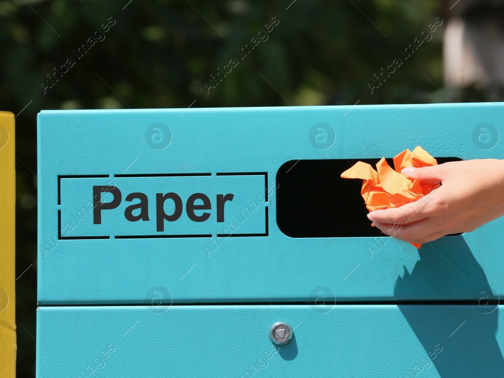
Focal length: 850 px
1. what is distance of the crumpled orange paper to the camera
about 83.3 centimeters
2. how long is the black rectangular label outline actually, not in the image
about 21.7 centimeters
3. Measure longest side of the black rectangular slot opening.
about 22.4 centimeters
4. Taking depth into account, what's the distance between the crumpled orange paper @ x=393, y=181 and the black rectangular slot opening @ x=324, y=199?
about 18.8 centimeters
